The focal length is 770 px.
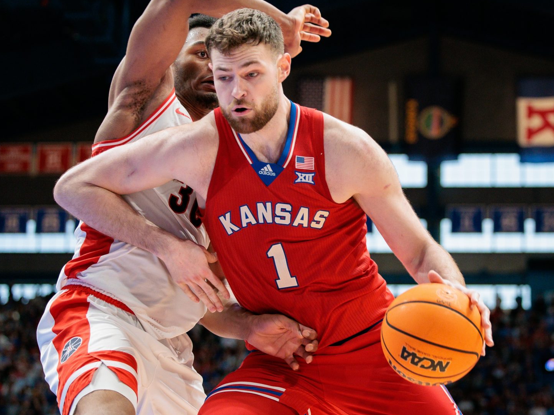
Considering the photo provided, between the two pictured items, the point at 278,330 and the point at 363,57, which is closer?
the point at 278,330

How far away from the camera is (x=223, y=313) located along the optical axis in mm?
4153

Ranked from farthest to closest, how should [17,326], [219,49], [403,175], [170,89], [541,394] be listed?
[403,175], [17,326], [541,394], [170,89], [219,49]

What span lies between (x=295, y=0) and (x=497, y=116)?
8207 mm

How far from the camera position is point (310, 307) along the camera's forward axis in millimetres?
3696

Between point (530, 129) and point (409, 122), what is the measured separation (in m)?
3.88

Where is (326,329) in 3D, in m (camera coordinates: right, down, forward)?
(0.24, 0.59, 3.72)

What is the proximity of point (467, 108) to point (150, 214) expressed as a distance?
24.0 metres

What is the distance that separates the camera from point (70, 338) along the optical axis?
357 cm

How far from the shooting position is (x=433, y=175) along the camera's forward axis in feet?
85.7

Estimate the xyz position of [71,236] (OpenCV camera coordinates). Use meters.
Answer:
(-7.38, 1.03, 27.41)

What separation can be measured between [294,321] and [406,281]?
22.7 meters

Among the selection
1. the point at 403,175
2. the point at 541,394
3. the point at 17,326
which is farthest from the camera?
the point at 403,175

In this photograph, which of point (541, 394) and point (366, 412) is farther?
point (541, 394)

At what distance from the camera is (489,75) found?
2671cm

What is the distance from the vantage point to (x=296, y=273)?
3626mm

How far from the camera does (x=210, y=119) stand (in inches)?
145

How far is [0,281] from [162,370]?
2536cm

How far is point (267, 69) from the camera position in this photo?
3.49 metres

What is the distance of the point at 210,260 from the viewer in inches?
139

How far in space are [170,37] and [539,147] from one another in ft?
71.4

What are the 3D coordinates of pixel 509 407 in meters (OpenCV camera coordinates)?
(5.43, 4.68, 18.24)
